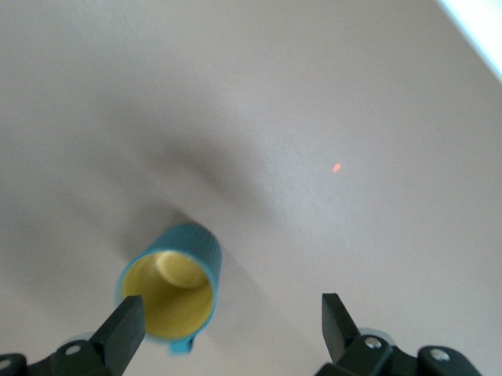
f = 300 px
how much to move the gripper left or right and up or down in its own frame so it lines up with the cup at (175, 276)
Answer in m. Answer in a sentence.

In the gripper's own frame, pointing the fingers straight at the cup at (175, 276) calls for a shift of 0.073 metres left and 0.056 metres down.

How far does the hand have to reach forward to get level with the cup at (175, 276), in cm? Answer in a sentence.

The fingertips would draw even with the cup at (175, 276) after a forward move of 16.6 centimetres.

